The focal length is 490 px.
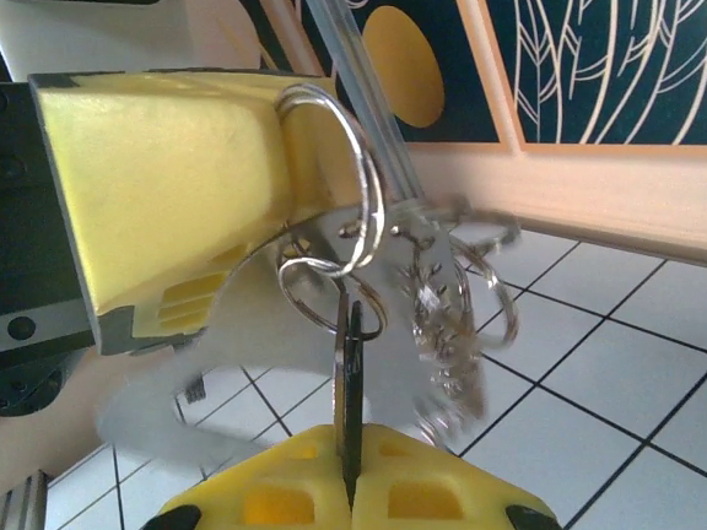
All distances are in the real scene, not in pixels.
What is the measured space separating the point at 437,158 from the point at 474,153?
3.50 inches

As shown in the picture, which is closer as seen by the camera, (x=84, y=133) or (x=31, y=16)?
(x=84, y=133)

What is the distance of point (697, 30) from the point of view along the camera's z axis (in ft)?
1.271

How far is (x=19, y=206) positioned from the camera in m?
0.112

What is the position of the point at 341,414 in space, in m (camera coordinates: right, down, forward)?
(-0.002, 0.024, 0.078)

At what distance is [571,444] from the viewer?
1.239 feet

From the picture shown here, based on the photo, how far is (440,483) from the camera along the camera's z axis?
7.0cm

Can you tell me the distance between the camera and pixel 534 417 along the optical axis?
16.18 inches

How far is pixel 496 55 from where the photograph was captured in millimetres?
559

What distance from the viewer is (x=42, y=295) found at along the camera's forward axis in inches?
4.72

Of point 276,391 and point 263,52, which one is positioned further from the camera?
point 263,52

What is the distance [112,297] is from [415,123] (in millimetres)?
738

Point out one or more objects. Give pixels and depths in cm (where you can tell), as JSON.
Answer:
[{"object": "key", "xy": [350, 345], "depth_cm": 8.1}, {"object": "keyring", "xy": [363, 179]}]

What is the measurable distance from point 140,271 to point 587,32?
51.0 cm

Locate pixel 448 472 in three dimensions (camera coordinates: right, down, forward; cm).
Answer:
(1.4, 3.1, 7.1)

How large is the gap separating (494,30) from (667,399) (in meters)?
0.409

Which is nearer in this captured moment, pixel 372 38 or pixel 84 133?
pixel 84 133

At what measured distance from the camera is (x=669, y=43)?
1.341 ft
